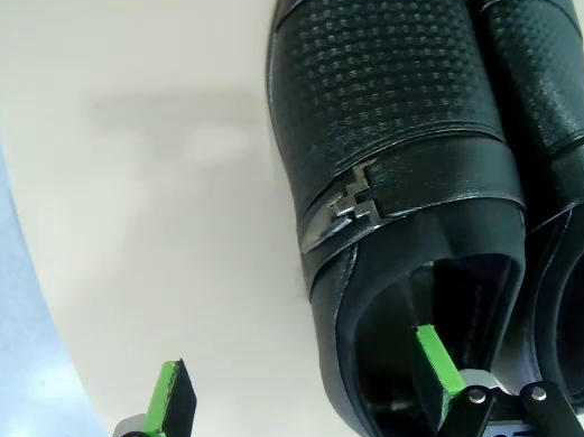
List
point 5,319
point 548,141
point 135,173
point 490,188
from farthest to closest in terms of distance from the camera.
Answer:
point 5,319
point 135,173
point 548,141
point 490,188

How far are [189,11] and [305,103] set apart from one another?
75 millimetres

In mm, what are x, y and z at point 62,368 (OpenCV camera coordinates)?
(-774, 498, 1147)

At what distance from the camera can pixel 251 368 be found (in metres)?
0.226

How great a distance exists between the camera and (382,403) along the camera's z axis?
0.166m

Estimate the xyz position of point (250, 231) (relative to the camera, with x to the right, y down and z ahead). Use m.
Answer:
(-0.021, 0.006, 0.202)

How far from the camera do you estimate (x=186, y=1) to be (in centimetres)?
16.6

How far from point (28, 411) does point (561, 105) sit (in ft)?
5.611

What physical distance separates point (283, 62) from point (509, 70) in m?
0.102

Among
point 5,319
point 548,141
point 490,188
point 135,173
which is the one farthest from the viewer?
point 5,319

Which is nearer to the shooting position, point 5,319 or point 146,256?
point 146,256

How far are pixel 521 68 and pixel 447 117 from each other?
0.216 feet

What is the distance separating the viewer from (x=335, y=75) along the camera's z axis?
0.470ft

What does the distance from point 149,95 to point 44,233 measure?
9.1 centimetres

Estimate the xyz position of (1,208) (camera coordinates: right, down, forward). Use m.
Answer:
(-0.850, -0.038, 0.977)

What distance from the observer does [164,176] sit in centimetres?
18.8

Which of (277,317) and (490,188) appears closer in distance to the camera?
(490,188)

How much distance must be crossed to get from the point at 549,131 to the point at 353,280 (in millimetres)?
108

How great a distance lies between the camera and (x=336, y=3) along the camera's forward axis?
5.61 inches

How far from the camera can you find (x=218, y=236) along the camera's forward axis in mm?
201

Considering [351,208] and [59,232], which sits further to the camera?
[59,232]

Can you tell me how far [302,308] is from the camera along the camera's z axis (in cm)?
21.9

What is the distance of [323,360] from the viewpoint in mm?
158
